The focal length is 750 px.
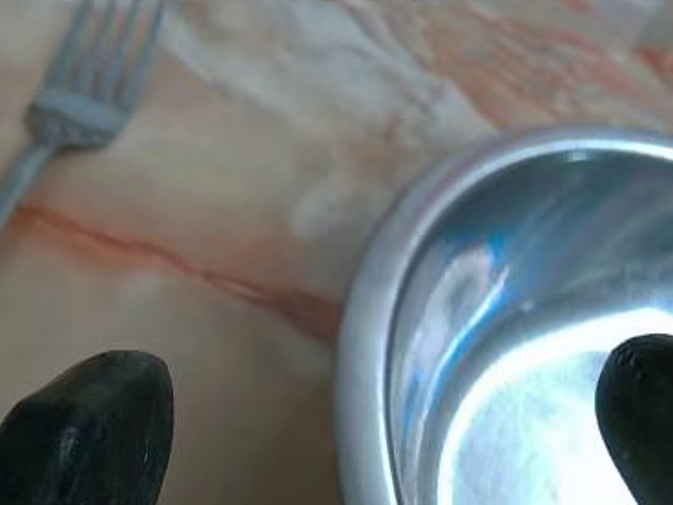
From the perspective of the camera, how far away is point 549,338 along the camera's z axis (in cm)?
17.1

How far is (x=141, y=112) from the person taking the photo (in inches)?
7.80

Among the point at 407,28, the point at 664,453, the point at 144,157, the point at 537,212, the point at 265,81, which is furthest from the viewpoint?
the point at 407,28

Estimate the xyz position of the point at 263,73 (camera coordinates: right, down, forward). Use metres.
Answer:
(-0.021, -0.052, 0.225)

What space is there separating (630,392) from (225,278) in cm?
9.8

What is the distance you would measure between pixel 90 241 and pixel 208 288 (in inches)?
1.10

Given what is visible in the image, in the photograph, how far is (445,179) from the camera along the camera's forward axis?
0.146 metres

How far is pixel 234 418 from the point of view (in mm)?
145

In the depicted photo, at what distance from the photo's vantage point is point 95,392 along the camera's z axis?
0.078 meters

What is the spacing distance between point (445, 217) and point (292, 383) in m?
0.047

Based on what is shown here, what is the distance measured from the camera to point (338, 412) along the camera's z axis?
107mm

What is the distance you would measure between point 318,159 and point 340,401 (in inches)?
4.32

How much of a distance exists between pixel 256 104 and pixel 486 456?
0.387 feet

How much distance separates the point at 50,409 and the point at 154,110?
0.140 m

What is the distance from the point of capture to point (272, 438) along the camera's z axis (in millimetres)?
144

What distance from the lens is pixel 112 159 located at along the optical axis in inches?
7.25

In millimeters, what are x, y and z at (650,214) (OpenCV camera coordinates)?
(71, -8, 169)

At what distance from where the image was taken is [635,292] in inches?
6.87

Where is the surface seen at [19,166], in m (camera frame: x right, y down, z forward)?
(-0.073, -0.019, 0.174)

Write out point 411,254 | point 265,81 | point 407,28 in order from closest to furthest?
1. point 411,254
2. point 265,81
3. point 407,28

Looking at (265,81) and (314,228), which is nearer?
(314,228)

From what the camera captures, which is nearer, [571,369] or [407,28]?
[571,369]

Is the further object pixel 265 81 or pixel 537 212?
pixel 265 81
